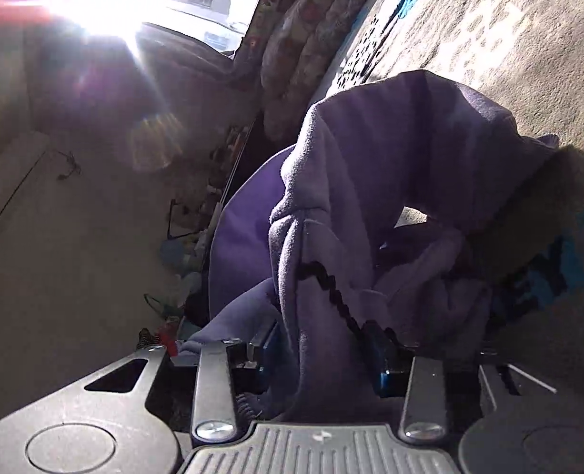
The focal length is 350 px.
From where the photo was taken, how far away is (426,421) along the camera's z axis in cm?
5.8

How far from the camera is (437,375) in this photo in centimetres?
7.5

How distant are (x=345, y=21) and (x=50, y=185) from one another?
204.7 centimetres

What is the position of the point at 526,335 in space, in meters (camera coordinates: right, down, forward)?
(0.126, 0.053, 0.156)

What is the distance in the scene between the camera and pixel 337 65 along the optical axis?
1.083 m

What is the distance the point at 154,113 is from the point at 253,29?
0.918m

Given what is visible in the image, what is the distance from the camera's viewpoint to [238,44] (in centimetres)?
170.0

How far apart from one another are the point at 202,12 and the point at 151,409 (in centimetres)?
210.0

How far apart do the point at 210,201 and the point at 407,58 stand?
181.9 centimetres

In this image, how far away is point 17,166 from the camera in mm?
1846

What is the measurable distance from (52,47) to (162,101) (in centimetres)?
94.0

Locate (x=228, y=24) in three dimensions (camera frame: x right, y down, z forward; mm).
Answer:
(-368, -1165, 1683)

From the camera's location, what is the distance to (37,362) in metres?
1.483

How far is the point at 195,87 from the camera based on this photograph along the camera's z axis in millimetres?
1971

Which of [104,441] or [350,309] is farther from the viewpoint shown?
[350,309]

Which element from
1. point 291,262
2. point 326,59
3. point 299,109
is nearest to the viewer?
point 291,262

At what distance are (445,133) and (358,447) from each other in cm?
16.3

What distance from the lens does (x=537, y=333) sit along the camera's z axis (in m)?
0.150

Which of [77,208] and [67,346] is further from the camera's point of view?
[77,208]

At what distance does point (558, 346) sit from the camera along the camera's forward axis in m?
0.133

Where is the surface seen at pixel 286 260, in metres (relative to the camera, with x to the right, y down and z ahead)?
(-0.002, 0.008, 0.118)

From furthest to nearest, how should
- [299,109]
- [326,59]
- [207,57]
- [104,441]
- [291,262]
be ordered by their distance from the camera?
1. [207,57]
2. [299,109]
3. [326,59]
4. [291,262]
5. [104,441]

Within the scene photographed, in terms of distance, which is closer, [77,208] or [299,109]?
[299,109]
